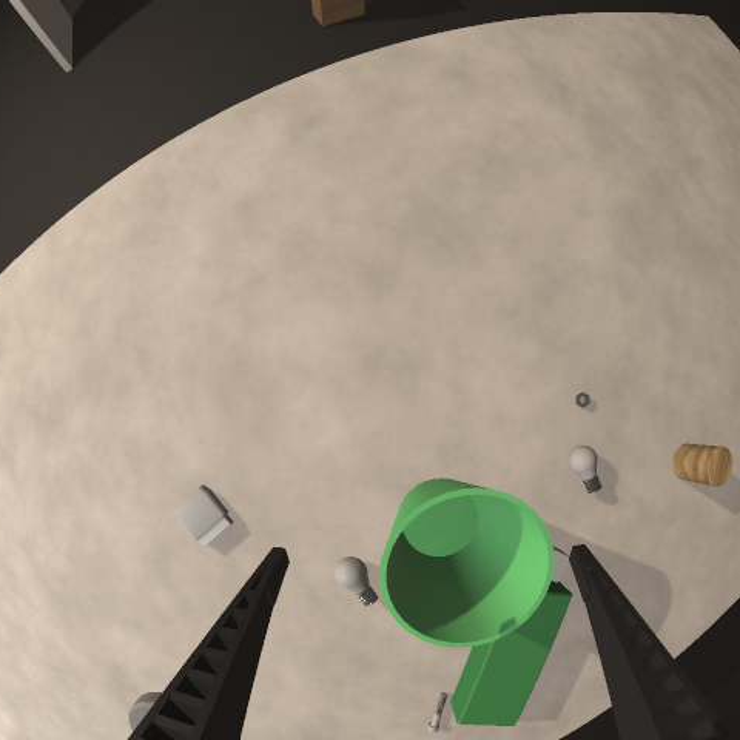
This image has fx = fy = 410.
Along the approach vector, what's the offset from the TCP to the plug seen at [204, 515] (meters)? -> 0.102 meters
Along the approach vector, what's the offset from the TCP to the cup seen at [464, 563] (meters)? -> 0.098 meters
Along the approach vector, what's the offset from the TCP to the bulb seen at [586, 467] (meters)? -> 0.135 meters
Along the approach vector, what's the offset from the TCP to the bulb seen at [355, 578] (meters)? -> 0.086 meters
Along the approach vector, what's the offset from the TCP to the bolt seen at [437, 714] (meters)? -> 0.044 meters
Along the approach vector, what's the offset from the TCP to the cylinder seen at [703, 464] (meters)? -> 0.125 meters
